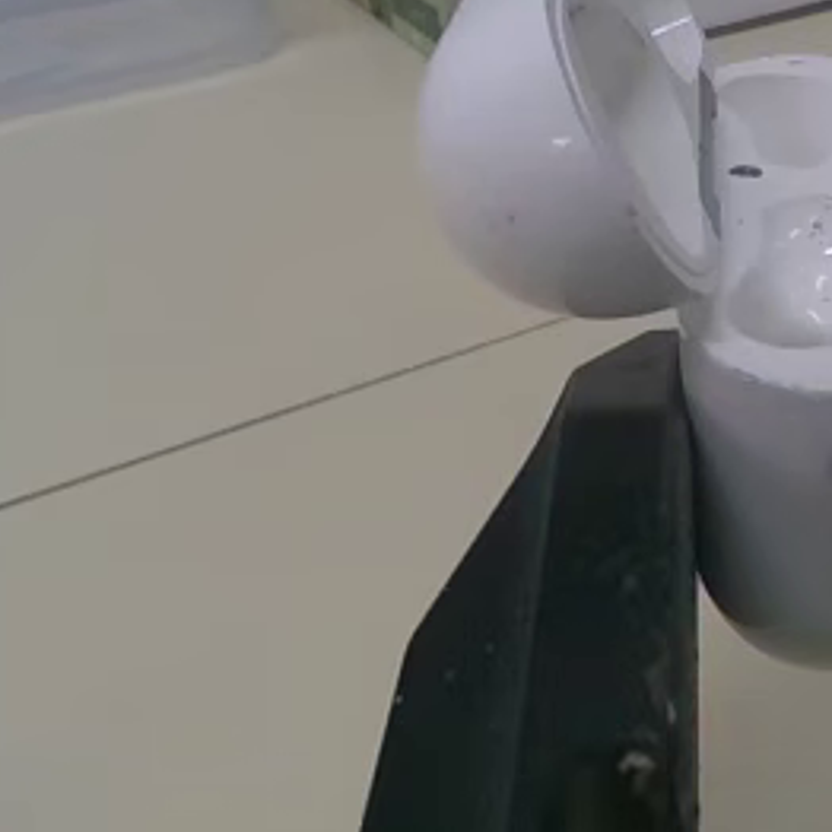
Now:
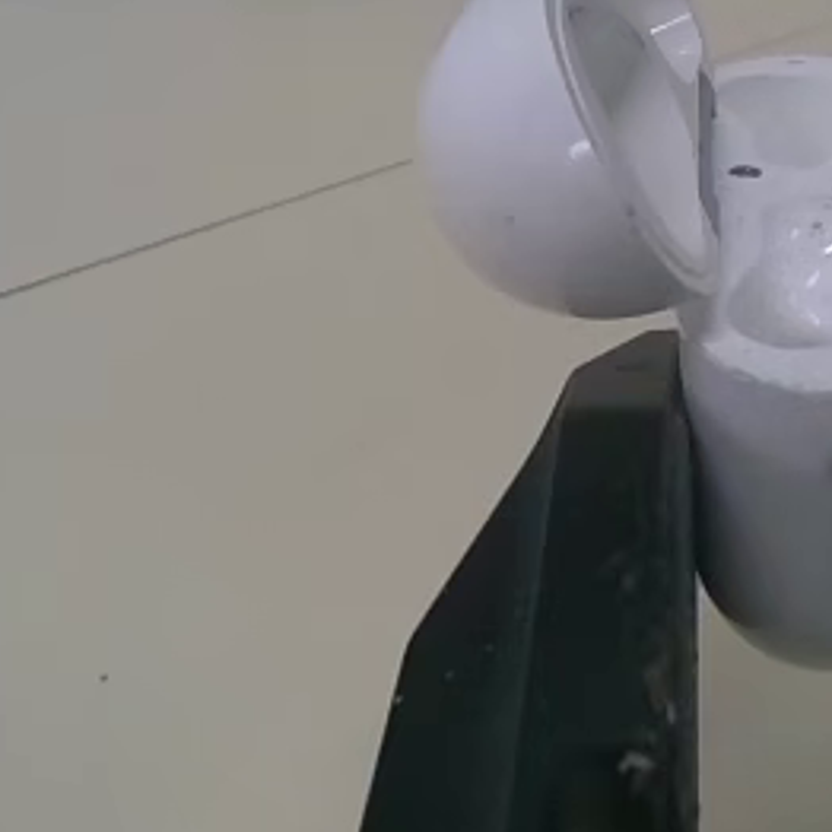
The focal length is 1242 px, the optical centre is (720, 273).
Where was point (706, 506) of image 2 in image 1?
on the gripper
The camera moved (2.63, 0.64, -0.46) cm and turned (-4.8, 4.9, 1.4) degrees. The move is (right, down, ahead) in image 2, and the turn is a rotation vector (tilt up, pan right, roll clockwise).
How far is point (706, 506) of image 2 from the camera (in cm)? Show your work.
Same point in image 1: it moves with the camera, so can't triangulate
Depth ≈ 8.2 cm
